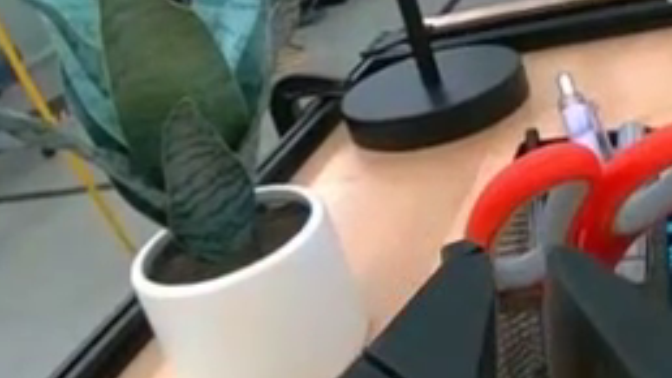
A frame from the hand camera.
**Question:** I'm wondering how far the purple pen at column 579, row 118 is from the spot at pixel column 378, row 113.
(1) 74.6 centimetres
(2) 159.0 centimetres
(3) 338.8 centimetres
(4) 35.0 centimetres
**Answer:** 4

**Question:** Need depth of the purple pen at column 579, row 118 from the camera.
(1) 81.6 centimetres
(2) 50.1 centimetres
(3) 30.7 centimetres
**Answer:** 3

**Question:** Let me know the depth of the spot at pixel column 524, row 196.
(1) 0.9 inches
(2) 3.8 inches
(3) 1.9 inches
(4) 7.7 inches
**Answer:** 4

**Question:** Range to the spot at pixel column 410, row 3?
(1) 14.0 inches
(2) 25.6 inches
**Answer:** 2

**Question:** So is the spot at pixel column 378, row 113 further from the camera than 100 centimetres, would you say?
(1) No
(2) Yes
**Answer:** 1

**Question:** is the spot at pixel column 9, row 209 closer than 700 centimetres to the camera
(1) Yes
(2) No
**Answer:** 1

